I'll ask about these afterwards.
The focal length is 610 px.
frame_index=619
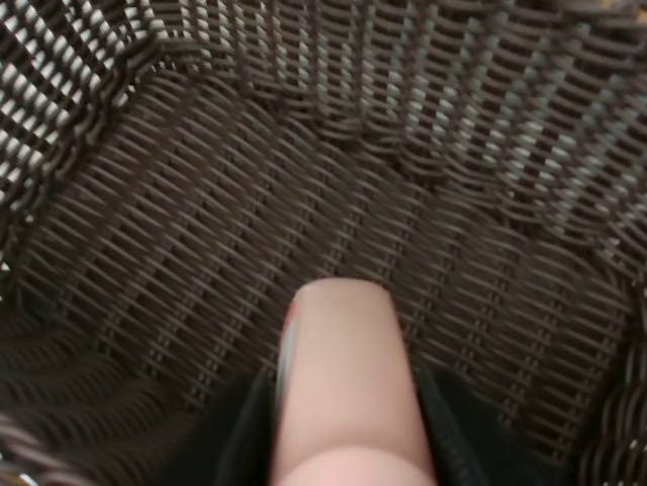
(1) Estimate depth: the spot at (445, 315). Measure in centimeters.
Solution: About 27.7 centimetres
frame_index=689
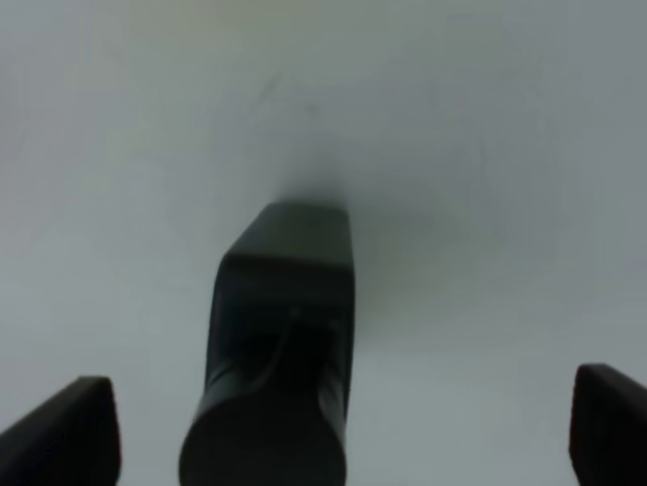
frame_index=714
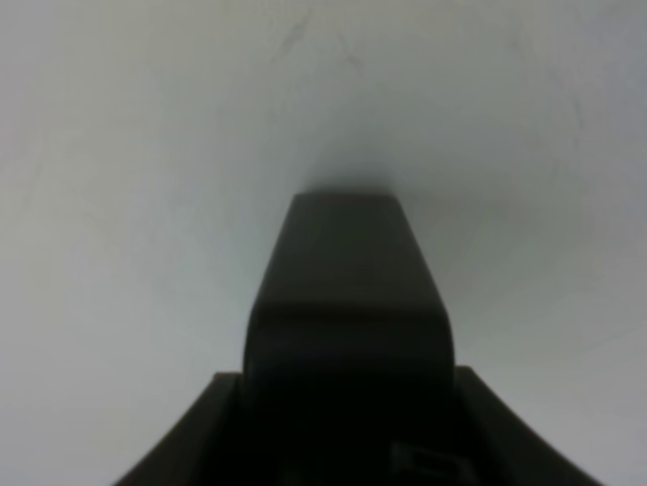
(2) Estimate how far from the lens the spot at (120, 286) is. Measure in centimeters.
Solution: About 21.0 centimetres
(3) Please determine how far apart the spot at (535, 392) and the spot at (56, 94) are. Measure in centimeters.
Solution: About 19.2 centimetres
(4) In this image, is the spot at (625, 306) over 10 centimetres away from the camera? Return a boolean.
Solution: True
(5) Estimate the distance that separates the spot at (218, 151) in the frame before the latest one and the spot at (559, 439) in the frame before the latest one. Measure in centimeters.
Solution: About 19.6 centimetres
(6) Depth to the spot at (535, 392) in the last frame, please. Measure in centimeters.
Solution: About 22.3 centimetres
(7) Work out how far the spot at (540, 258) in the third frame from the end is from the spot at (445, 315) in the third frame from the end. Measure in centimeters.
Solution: About 5.2 centimetres
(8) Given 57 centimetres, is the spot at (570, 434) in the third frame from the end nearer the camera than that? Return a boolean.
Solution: True
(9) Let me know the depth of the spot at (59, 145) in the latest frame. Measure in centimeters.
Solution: About 19.8 centimetres
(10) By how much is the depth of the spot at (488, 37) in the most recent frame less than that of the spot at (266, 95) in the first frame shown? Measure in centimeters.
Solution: 12.1 centimetres
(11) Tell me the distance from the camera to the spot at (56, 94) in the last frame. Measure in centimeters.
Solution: About 19.4 centimetres
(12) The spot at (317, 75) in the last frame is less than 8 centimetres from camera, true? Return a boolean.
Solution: False
